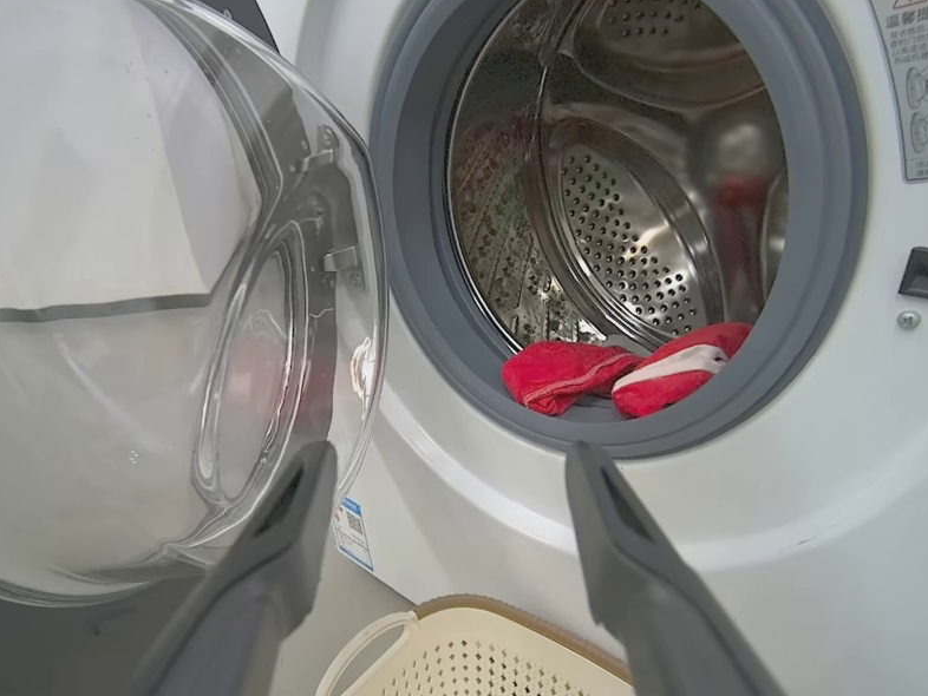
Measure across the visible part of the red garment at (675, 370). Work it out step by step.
Actual span ≈ 10.9 cm
Endpoints: (619, 408), (745, 324)
Apparent span = √((745 - 619)² + (408 - 324)²) = 151 px
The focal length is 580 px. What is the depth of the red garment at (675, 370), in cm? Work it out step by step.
Depth = focal length × actual span / apparent span = 580 × 10.9 / 151 = 41.9 cm
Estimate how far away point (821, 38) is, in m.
0.238
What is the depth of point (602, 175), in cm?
68.7
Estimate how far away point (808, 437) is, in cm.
30.5
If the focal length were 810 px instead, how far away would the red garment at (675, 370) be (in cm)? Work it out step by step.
Depth = focal length × actual span / apparent span = 810 × 10.9 / 151 = 58.5 cm
